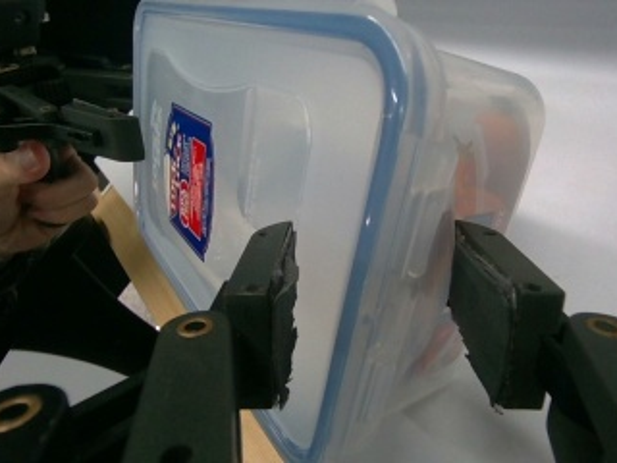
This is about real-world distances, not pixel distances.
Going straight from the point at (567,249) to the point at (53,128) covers twenty-four centimetres.
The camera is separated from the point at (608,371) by six centimetres.
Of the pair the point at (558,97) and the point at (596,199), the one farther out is the point at (558,97).
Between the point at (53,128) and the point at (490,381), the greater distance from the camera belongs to the point at (53,128).
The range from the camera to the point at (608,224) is fifteen centimetres.
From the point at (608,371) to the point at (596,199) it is twelve centimetres.
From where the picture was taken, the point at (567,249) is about fifteen centimetres away.
